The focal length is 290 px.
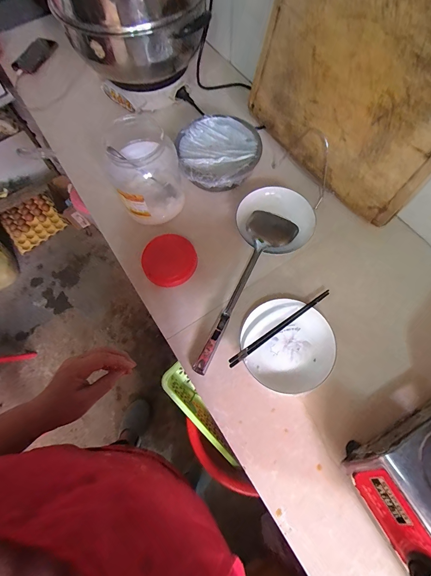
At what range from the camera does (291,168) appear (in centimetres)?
71.2

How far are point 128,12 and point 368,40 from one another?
18.80 inches

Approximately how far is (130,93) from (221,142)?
11.16 inches

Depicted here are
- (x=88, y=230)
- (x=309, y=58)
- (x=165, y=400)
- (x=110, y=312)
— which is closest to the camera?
(x=309, y=58)

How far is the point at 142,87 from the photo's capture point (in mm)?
749

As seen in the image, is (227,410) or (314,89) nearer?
(227,410)

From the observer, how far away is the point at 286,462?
19.30 inches

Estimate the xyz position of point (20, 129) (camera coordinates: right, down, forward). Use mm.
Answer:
(-788, -639, 1167)

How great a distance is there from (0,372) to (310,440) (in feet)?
5.134

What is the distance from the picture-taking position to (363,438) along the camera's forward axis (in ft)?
1.613

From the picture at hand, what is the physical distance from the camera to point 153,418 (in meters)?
1.280

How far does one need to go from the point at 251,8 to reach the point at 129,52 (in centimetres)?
33.9

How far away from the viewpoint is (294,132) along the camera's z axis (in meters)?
0.649

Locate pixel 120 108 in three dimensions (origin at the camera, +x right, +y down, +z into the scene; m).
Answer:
(-0.259, -0.487, 0.786)

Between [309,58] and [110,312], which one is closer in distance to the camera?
[309,58]

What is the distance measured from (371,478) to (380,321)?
0.930 ft

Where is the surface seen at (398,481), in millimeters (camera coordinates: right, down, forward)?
(244, 258, 388)

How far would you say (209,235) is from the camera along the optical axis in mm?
674

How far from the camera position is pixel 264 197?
64.9 centimetres

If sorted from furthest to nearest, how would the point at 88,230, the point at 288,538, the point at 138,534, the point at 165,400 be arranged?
the point at 88,230 → the point at 165,400 → the point at 288,538 → the point at 138,534

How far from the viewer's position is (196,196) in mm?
685

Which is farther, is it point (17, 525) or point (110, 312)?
point (110, 312)

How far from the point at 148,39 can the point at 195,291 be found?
582 mm
